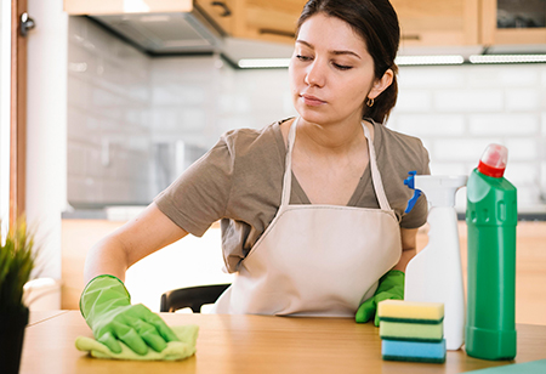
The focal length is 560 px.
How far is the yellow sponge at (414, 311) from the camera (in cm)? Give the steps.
Edges: (377, 309), (444, 313)
True size ≈ 8.5 cm
Size in pixels = √((444 - 377)² + (313 - 309)²) = 67 px
Depth = focal length × true size / size in pixels = 560 × 8.5 / 67 = 71.0 cm
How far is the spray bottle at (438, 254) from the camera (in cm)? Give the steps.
Edges: (452, 175), (448, 350)
True size ≈ 24.3 cm
Size in pixels = √((452 - 448)² + (350 - 175)²) = 175 px
Depth = focal length × true size / size in pixels = 560 × 24.3 / 175 = 77.8 cm
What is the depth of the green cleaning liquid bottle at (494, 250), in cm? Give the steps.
Edges: (491, 144), (490, 359)
True size ≈ 27.6 cm
Size in pixels = √((491 - 490)² + (359 - 144)²) = 215 px
Depth = focal length × true size / size in pixels = 560 × 27.6 / 215 = 71.9 cm
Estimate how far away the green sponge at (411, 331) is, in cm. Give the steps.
Edges: (379, 330), (443, 331)
True size ≈ 8.2 cm
Size in pixels = √((443 - 379)² + (331 - 330)²) = 64 px
Depth = focal length × true size / size in pixels = 560 × 8.2 / 64 = 71.8 cm
